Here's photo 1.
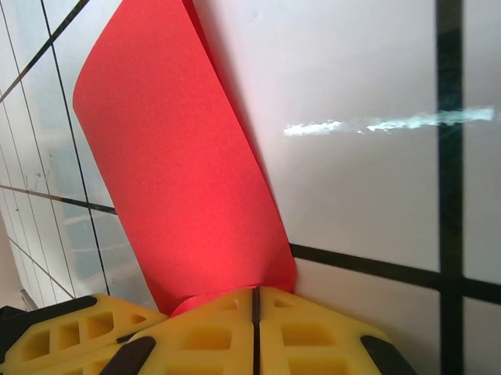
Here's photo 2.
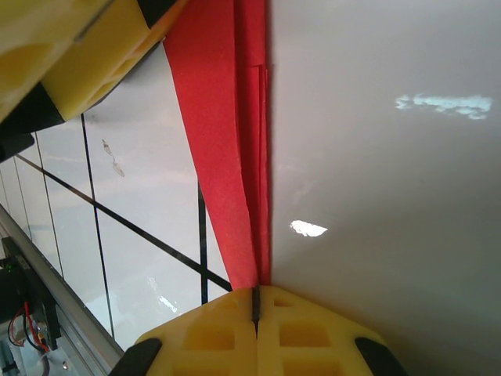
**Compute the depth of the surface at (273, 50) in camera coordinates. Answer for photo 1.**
It's about 7.3 centimeters away.

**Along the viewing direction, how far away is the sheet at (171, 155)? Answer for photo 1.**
It's roughly 11.0 centimeters from the lens.

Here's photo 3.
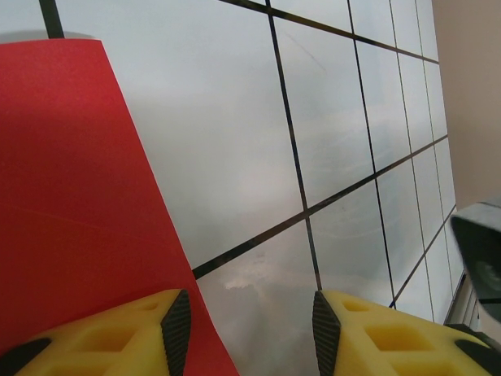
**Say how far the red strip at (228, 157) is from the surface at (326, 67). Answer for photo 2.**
It comes to 3.6 centimeters.

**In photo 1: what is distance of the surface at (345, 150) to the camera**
Estimated at 6.6 centimeters.

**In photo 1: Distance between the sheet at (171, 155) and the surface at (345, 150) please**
Straight line: 6.5 centimeters.

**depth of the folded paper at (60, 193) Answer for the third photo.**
Maybe 7.7 centimeters.

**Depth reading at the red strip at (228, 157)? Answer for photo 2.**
8.9 centimeters or so.

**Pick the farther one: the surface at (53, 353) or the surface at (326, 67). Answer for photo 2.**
The surface at (53, 353), by depth.

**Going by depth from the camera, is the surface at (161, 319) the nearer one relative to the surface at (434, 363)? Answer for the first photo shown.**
No.

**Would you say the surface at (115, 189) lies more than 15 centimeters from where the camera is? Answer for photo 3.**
No.

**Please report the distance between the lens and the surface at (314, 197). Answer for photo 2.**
Roughly 7.5 centimeters from the viewpoint.

